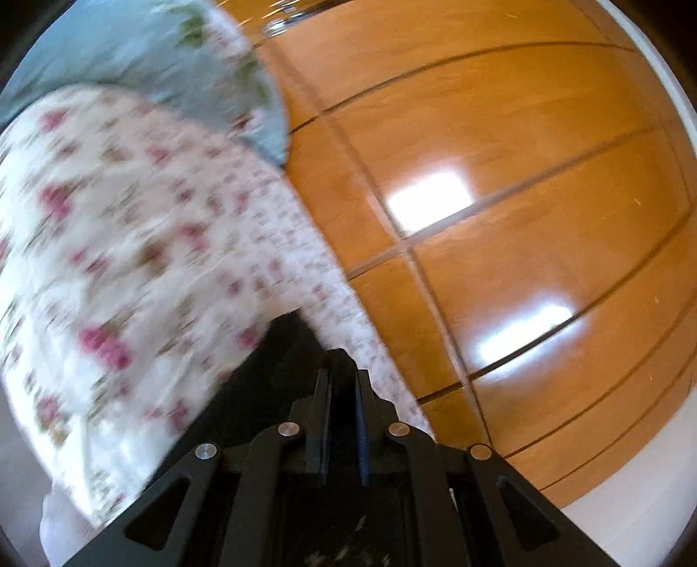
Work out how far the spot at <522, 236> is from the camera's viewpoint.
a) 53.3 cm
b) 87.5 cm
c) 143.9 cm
a
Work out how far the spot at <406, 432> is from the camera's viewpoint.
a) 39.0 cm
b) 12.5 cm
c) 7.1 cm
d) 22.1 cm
c
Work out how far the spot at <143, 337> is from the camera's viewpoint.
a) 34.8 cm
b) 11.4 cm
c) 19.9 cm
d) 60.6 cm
b
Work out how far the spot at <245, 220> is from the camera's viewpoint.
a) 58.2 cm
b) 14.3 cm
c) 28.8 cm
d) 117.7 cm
c
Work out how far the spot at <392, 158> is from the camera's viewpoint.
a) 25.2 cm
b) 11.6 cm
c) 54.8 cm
c
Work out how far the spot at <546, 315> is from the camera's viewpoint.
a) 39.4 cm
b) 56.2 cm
b
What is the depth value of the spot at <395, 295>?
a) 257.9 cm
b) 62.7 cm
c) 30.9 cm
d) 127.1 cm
b
